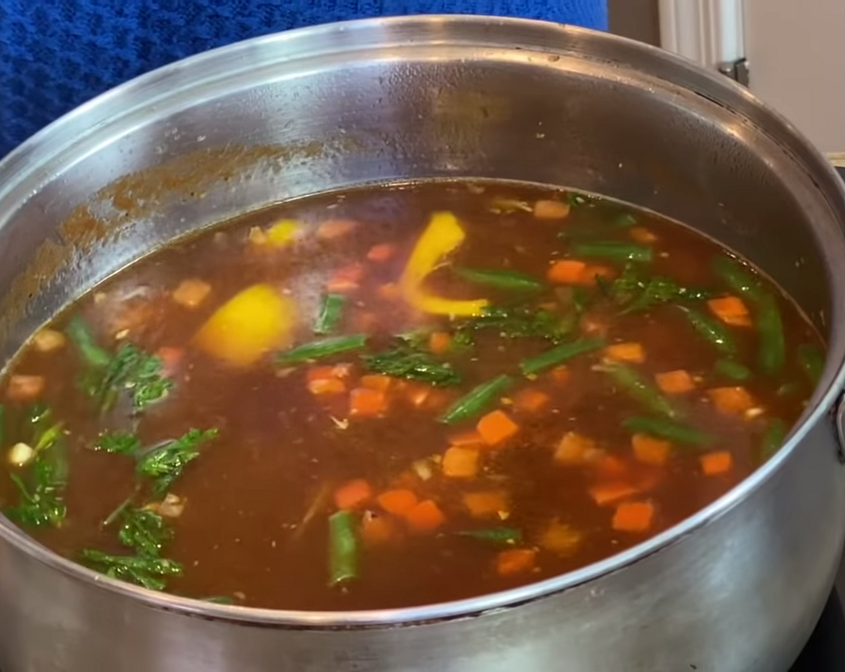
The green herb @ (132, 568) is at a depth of 56.7 cm.
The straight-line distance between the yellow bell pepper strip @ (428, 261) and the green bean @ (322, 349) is 6.1 cm.
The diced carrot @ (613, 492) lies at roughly 57.4 cm from the camera.
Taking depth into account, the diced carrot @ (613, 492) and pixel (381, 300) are 13.5 cm apart.
